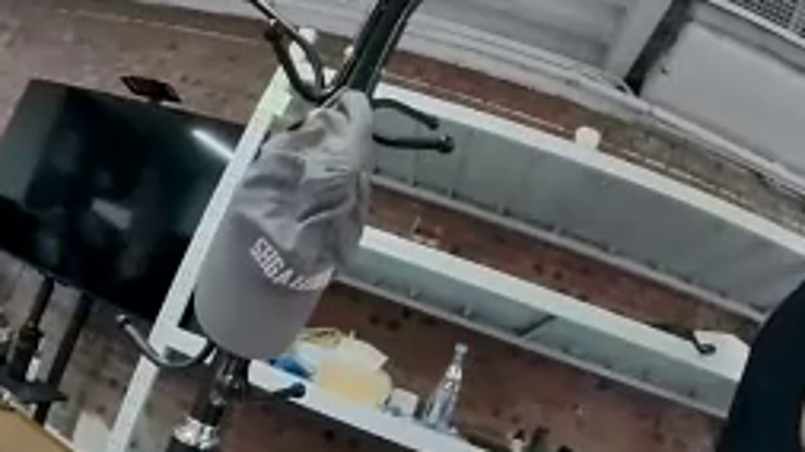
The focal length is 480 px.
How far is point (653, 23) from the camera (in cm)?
154.8
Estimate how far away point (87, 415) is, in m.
1.778
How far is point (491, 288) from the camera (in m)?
1.156
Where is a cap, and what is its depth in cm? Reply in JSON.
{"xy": [291, 230], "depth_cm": 39.4}
